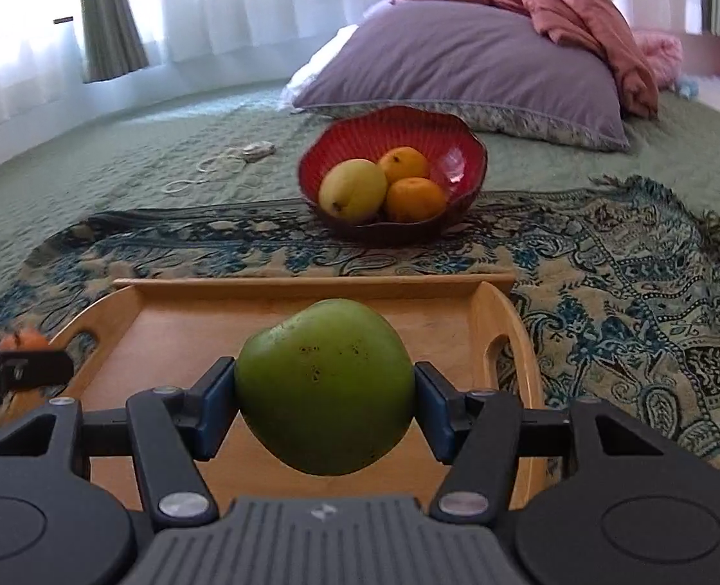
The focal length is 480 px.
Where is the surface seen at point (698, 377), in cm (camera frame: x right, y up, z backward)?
(24.0, -6.5, -27.5)

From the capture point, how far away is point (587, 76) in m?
0.727

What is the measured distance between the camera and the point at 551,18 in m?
0.775

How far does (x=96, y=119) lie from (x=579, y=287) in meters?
1.767

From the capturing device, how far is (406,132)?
22.86 inches

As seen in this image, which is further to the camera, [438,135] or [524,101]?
[524,101]

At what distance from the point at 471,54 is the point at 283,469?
2.598ft

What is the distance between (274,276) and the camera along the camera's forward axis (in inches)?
18.15

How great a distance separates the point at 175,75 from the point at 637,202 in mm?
1649

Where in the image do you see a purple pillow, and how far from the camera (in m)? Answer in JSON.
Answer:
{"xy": [461, 61], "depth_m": 0.796}

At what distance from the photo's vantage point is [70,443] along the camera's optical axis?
0.068 m

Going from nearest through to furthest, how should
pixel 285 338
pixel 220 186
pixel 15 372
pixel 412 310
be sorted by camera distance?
pixel 285 338 < pixel 15 372 < pixel 412 310 < pixel 220 186

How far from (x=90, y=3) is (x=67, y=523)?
1.794 metres

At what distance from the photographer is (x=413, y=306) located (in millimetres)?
393

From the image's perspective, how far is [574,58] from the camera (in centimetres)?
74.5

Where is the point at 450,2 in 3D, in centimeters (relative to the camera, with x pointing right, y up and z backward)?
(20.8, 62.5, -89.6)

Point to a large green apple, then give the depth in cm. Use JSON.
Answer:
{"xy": [326, 386], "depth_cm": 11.4}

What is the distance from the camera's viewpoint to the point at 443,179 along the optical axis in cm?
53.7

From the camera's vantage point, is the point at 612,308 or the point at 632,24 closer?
the point at 612,308

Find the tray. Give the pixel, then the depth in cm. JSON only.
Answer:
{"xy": [178, 331], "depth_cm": 39.3}
